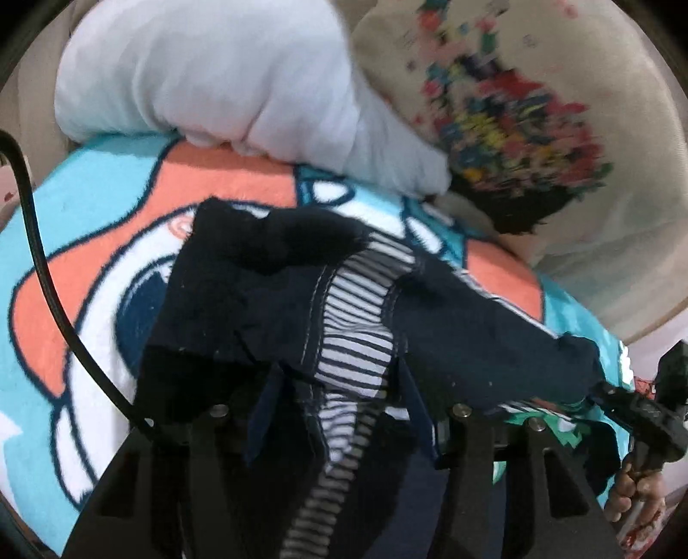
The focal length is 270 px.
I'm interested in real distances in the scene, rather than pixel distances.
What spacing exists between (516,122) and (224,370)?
0.744 feet

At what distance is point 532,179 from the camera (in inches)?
5.94

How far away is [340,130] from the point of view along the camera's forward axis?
169 mm

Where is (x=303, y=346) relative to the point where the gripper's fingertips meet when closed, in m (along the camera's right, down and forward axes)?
(-0.019, -0.006, -0.005)

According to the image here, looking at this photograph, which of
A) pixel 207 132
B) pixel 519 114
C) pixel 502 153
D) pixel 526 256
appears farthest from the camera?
pixel 526 256

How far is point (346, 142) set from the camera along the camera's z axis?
0.585ft

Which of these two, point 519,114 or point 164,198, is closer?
point 519,114

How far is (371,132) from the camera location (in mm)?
179

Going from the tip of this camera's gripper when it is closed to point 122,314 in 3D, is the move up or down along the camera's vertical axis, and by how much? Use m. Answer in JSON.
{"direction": "up", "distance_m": 0.020}

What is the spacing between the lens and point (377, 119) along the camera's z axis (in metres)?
0.176

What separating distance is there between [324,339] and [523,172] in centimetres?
18.5

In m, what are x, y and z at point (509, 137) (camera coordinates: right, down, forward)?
(0.116, -0.105, 0.134)

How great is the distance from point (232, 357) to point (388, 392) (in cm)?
7.8

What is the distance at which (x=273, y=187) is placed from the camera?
0.638ft

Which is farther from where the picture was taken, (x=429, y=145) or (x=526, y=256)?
(x=526, y=256)

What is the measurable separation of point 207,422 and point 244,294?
0.077m

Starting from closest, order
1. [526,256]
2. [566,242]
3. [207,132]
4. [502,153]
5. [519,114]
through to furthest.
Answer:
[519,114]
[502,153]
[207,132]
[566,242]
[526,256]

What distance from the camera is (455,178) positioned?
0.201m

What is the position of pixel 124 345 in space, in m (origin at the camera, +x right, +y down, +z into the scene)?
(-0.114, 0.030, 0.101)

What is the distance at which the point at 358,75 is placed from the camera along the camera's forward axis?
15.2cm

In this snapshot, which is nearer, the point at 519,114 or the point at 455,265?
the point at 519,114

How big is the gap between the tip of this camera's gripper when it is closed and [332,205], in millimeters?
123

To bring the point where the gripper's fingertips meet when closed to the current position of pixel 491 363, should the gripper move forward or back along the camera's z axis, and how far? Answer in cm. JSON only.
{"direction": "forward", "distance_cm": 2.0}

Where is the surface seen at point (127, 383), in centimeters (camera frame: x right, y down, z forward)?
(-10.8, 4.8, 9.3)

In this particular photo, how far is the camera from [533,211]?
0.177 metres

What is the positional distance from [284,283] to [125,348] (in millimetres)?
98
